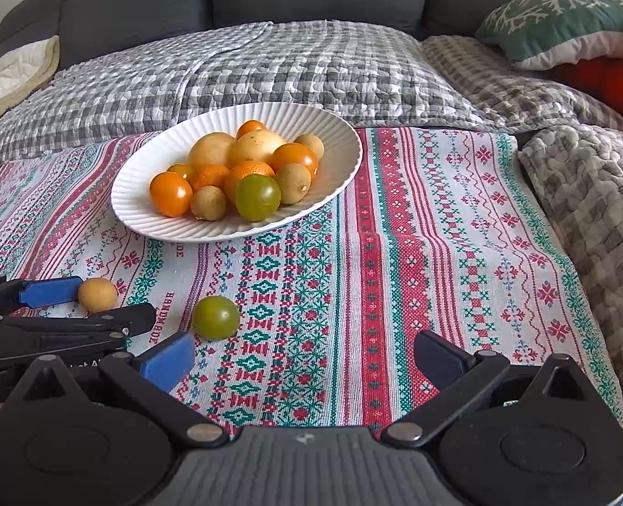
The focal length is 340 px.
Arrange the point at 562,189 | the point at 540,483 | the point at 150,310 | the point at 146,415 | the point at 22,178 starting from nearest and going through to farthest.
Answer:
the point at 540,483 < the point at 146,415 < the point at 150,310 < the point at 562,189 < the point at 22,178

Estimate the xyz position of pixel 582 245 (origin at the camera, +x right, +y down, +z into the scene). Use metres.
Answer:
(0.232, -0.006, 0.221)

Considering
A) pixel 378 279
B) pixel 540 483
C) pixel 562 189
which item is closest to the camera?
pixel 540 483

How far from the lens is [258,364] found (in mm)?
184

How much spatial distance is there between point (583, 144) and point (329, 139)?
256mm

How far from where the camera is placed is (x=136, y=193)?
256 mm

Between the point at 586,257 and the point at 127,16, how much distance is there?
3.806 ft

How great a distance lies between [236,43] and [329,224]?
1.631ft

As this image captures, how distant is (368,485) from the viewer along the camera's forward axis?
0.142 ft

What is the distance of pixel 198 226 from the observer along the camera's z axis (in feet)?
0.74

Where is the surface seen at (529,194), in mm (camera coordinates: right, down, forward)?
(208, -56, 272)

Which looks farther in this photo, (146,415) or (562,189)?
(562,189)

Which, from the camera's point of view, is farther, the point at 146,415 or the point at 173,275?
the point at 173,275

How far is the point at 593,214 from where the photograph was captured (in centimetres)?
21.3

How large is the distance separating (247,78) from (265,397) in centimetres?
36.8

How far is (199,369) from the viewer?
181 millimetres

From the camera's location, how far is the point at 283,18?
696 millimetres

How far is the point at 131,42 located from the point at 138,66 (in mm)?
452

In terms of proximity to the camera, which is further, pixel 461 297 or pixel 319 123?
pixel 319 123

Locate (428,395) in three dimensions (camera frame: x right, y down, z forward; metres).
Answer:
(0.061, 0.074, 0.157)

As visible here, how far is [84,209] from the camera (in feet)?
0.95

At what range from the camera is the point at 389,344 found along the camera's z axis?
0.18 m

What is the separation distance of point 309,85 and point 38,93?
83.8 centimetres
